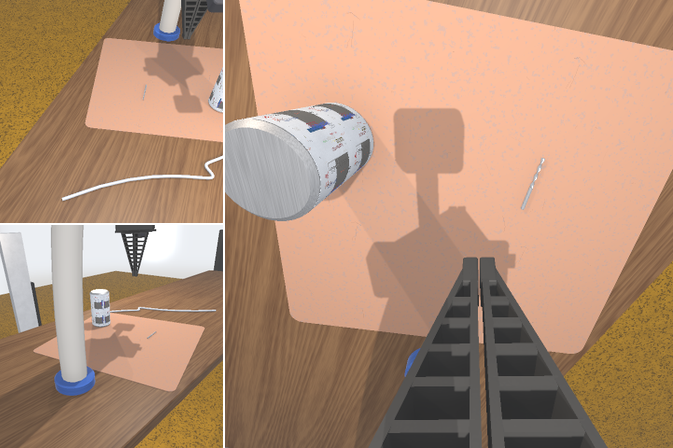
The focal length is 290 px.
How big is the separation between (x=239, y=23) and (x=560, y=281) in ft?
1.356

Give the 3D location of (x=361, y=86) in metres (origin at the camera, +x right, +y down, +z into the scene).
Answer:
(-0.080, -0.127, 0.272)

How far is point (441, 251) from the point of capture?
13.73 inches

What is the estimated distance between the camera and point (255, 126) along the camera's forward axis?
17.4cm

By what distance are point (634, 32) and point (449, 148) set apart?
0.188 metres

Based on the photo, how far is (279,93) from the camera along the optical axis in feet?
0.922

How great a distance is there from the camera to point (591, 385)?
1.679m

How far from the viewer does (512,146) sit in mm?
286

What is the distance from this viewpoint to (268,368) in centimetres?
47.1

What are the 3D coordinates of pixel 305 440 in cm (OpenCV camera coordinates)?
(-26.6, 40.6, 56.4)

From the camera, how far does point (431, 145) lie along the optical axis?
291 millimetres

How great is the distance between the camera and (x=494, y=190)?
12.12 inches

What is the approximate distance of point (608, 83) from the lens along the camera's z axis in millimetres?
253

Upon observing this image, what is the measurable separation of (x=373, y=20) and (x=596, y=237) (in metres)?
0.311

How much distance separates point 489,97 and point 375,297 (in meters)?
0.281

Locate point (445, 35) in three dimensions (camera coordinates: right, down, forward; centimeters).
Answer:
(-0.3, -16.1, 24.8)
